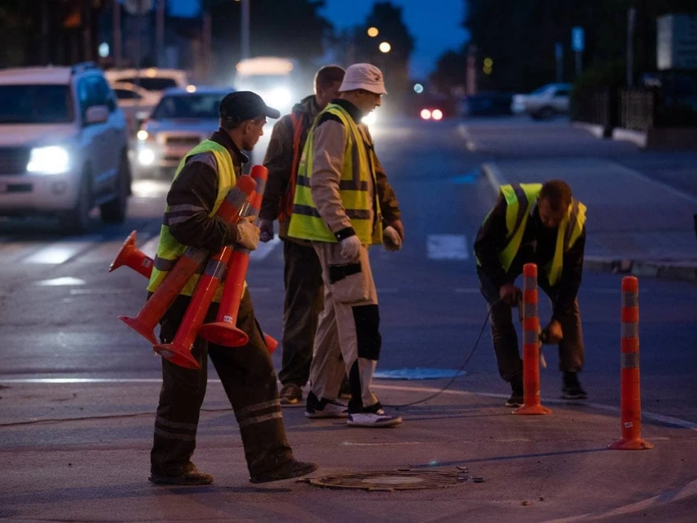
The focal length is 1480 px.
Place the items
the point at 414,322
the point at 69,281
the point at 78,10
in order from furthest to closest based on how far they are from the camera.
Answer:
the point at 78,10 → the point at 69,281 → the point at 414,322

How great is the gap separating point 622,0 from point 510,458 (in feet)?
143

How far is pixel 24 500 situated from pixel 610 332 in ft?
22.4

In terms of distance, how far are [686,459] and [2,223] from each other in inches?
663

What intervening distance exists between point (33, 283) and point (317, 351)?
7.46m

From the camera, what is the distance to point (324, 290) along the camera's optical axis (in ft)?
30.8

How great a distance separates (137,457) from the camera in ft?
25.8

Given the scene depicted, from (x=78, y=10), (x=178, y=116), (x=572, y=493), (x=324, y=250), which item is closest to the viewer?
(x=572, y=493)

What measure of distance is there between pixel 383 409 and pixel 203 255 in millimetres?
2642

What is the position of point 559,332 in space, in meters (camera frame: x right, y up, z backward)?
(1.30, -0.44, -9.10)

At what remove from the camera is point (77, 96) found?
2079 cm

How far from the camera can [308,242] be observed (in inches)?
364

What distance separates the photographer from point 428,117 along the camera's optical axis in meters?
70.8

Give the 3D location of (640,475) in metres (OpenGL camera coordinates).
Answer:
(1.43, -1.05, -7.28)

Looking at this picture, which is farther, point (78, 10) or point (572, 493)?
point (78, 10)

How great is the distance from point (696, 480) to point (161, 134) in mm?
22786

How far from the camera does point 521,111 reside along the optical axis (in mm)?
73832

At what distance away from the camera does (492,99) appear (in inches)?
2963

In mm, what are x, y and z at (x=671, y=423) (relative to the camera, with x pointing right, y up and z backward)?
(1899, -953, -8715)

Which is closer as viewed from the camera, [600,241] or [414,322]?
[414,322]

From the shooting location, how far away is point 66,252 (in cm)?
1870

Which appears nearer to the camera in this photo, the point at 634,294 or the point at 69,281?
the point at 634,294

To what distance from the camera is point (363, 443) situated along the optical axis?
8211 millimetres
